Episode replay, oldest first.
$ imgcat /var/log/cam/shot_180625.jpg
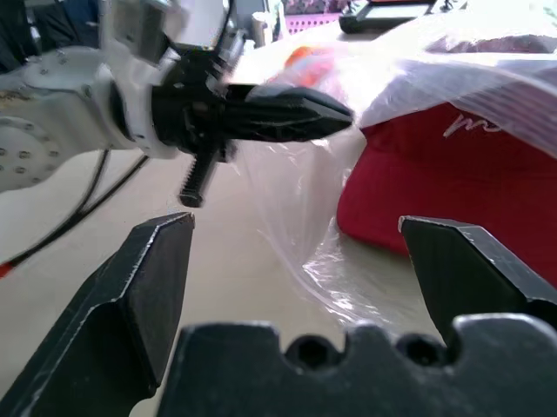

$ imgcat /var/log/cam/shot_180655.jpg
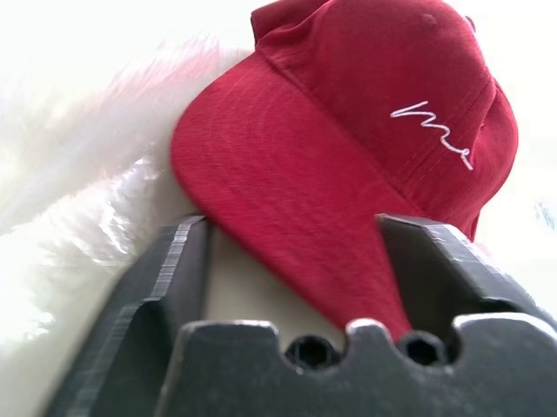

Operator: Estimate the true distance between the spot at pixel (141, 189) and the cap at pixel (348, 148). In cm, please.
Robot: Measured point to point, the spot at pixel (141, 189) and the cap at pixel (348, 148) are 7.9 cm apart.
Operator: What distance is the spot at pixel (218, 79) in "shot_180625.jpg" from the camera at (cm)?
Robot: Along the camera's viewing axis, the spot at pixel (218, 79) in "shot_180625.jpg" is 20.0 cm out.
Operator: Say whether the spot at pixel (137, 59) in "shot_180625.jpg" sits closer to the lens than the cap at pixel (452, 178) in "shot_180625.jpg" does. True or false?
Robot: True.
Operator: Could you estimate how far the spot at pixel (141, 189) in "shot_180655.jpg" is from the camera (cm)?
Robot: From where the picture was taken, the spot at pixel (141, 189) in "shot_180655.jpg" is about 11.2 cm away.
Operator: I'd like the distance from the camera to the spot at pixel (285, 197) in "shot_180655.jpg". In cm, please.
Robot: The depth of the spot at pixel (285, 197) in "shot_180655.jpg" is 11.5 cm.
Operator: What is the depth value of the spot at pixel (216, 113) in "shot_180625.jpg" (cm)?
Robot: Seen from the camera, the spot at pixel (216, 113) in "shot_180625.jpg" lies at a depth of 19.9 cm.
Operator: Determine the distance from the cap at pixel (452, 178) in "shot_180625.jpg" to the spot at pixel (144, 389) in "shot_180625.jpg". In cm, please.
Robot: Straight-line distance, the cap at pixel (452, 178) in "shot_180625.jpg" to the spot at pixel (144, 389) in "shot_180625.jpg": 26.1 cm.
